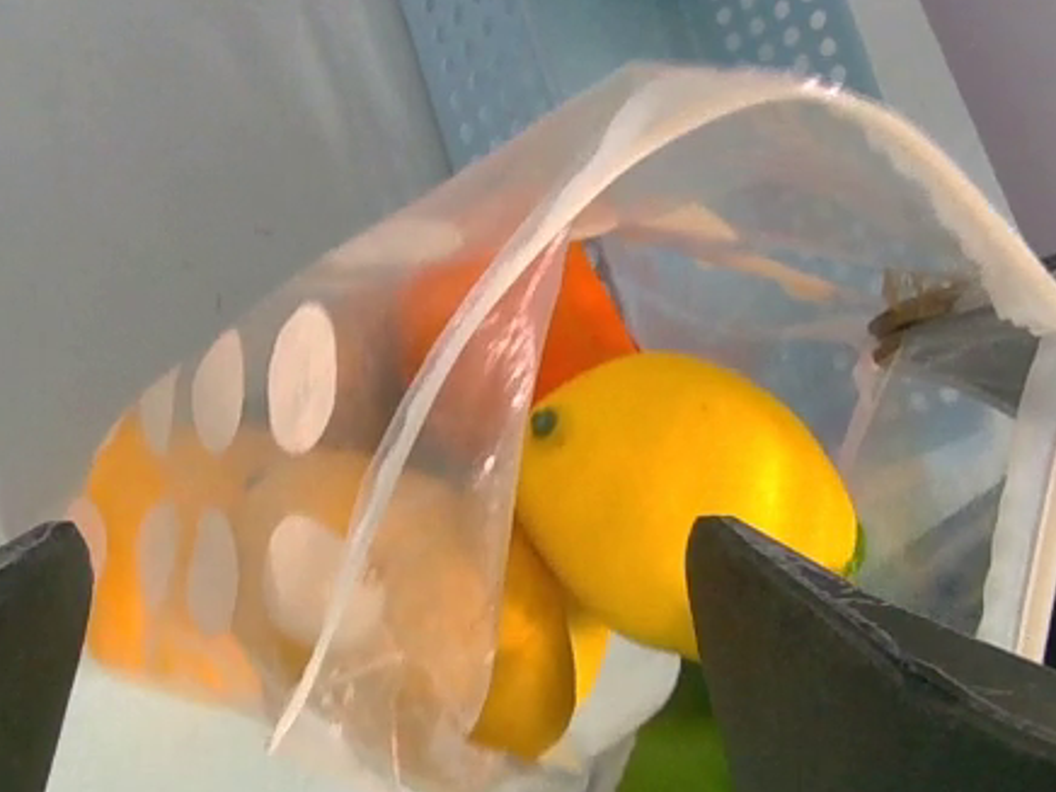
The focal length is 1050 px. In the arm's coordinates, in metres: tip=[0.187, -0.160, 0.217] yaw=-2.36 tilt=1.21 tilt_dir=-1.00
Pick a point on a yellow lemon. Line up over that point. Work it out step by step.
Yellow lemon: at (662, 442)
Spot straight below the gripper: (59, 636)
Offset right in the picture ~ 0.075 m
Offset up in the picture ~ 0.029 m
Picture right, in the arm's axes = (cos(yaw), sin(yaw)) = (cos(-2.36), sin(-2.36)) = (-0.710, -0.704)
Picture up, in the arm's axes = (-sin(yaw), cos(yaw)) = (0.704, -0.710)
Move = offset right * picture right + offset up * picture up = 0.075 * (-0.710, -0.704) + 0.029 * (0.704, -0.710) = (-0.033, -0.073) m
Goal = tip + move = (0.187, -0.160) + (-0.033, -0.073) = (0.154, -0.233) m
Distance to move = sqrt((-0.033)**2 + (-0.073)**2) = 0.080 m
Lined up already (within 0.02 m)? 0.080 >= 0.02, so no
